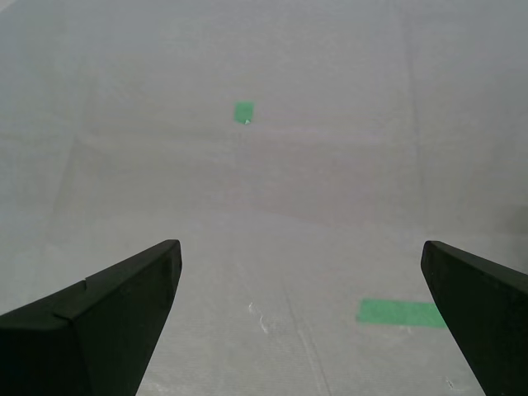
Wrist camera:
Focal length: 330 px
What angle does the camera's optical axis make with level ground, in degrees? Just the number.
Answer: 70
